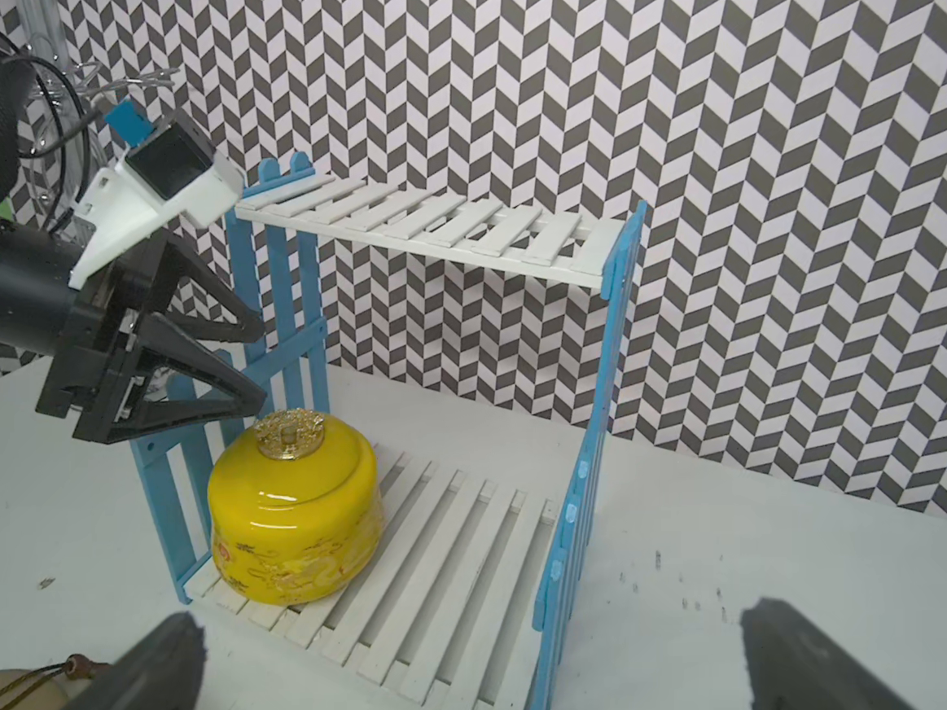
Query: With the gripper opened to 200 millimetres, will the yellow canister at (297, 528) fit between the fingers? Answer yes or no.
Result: Yes.
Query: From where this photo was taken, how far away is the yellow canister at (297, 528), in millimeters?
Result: 382 millimetres.
